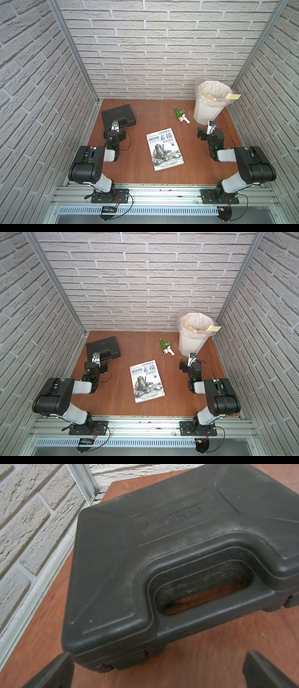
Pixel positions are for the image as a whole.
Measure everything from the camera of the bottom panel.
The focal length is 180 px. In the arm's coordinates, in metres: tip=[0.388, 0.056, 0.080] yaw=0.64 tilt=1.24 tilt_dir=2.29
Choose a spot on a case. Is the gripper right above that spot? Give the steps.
Case: at (186, 556)
Going straight down, the gripper lands at: (181, 687)
Error right in the image ≈ 0.019 m
Error up in the image ≈ 0.079 m
Image right, in the arm's axes = (cos(yaw), sin(yaw)) = (cos(0.64), sin(0.64)) = (0.802, 0.597)
Image up, in the arm's axes = (-sin(yaw), cos(yaw)) = (-0.597, 0.802)
Move = error right · image right + error up · image up = 0.019 · (0.802, 0.597) + 0.079 · (-0.597, 0.802) = (-0.032, 0.075) m
New position = tip + move = (0.388, 0.056) + (-0.032, 0.075) = (0.356, 0.131) m
Distance to move = √((-0.032)² + 0.075²) = 0.082 m
Lined up (within 0.02 m)? 0.082 ≥ 0.02, so no
